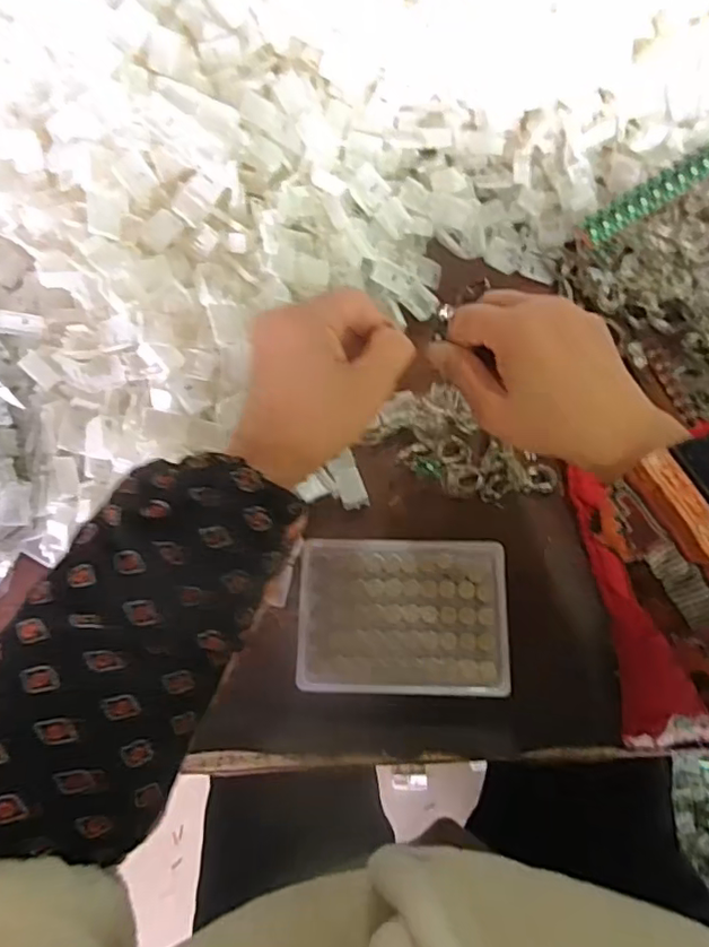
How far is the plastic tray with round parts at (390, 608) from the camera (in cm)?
40.9
